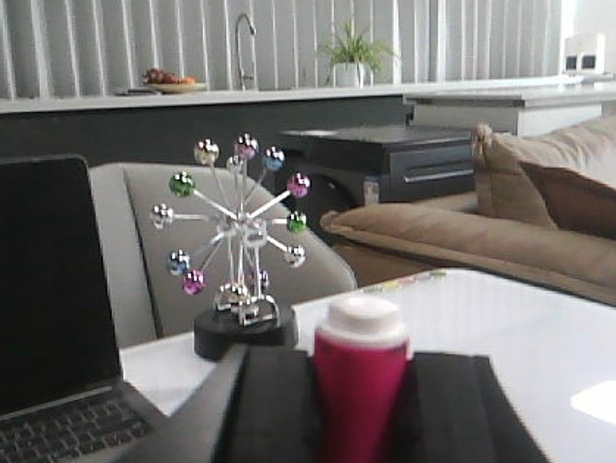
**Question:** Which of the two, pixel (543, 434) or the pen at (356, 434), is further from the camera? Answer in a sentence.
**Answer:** Of pixel (543, 434) and the pen at (356, 434), the more distant from the viewpoint is pixel (543, 434).

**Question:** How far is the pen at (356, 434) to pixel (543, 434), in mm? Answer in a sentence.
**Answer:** The distance from the pen at (356, 434) to pixel (543, 434) is 482 mm.

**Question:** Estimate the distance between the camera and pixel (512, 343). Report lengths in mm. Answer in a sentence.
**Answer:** The scene depth at pixel (512, 343) is 717 mm.

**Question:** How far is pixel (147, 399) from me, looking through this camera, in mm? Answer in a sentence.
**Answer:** The depth of pixel (147, 399) is 633 mm.

